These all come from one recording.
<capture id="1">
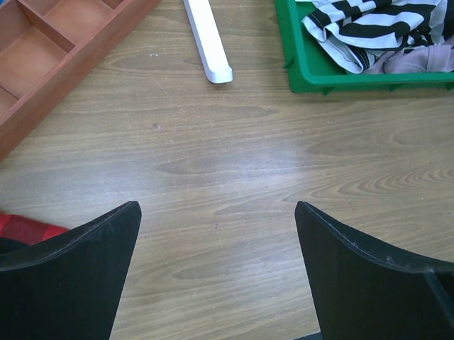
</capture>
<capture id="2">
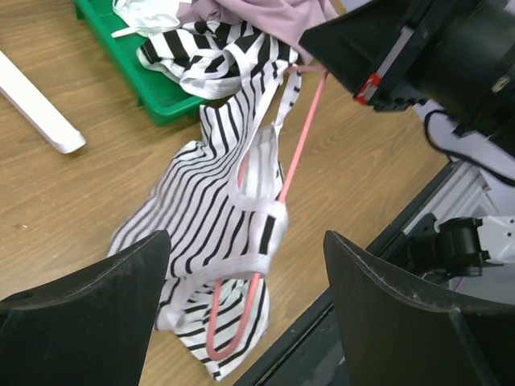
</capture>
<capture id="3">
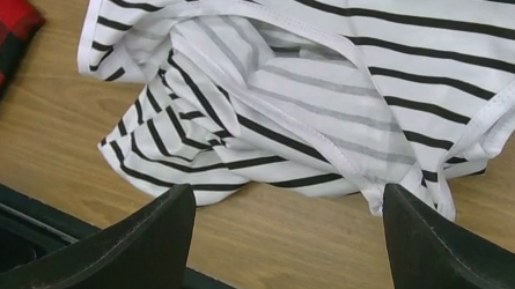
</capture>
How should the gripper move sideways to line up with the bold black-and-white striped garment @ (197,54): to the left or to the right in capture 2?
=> left
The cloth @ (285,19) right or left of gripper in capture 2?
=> right
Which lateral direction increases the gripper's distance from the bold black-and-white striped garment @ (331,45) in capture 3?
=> left
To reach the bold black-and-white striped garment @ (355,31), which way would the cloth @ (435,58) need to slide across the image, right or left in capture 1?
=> left
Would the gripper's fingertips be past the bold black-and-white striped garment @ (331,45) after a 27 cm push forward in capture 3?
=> Yes
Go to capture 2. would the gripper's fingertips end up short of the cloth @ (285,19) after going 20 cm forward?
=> Yes
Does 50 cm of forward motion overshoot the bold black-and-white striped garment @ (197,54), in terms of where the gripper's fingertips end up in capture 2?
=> Yes
